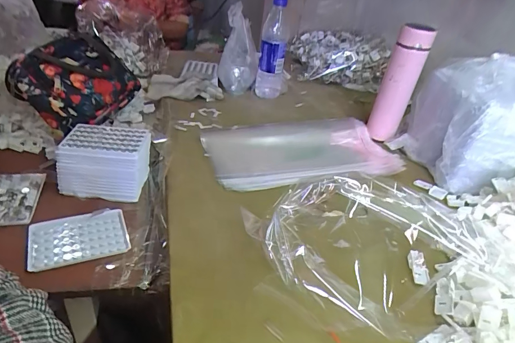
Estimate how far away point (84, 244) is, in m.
0.508
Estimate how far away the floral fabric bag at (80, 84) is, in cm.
72.9
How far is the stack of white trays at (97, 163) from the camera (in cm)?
59.9
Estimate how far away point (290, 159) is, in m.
0.662
